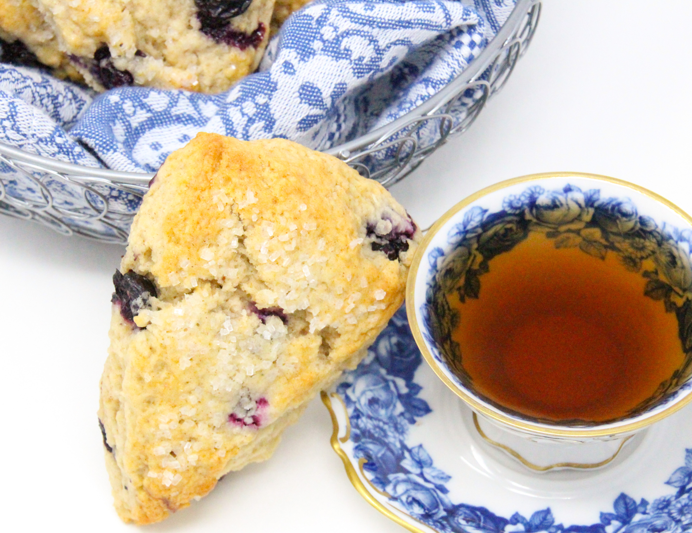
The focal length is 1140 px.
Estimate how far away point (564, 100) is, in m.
0.396
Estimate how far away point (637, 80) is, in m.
0.398
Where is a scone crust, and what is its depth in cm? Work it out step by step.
Location: (240, 311)
Edge pixels: (124, 518), (329, 156)
Apparent size = sqrt((329 - 124)**2 + (518 - 156)**2) = 416 px
Actual size ~ 10.5 cm
Depth = focal length * actual size / apparent size = 1140 * 10.5 / 416 = 28.8 cm
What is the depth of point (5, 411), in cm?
33.4
